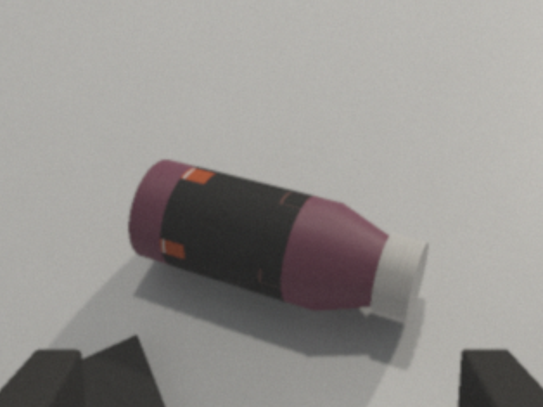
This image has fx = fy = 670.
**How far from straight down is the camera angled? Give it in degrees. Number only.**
42

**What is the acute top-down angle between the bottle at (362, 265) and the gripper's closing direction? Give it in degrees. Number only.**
24

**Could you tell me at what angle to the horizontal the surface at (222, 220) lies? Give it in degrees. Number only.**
30

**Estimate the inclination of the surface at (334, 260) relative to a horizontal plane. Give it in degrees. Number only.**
42

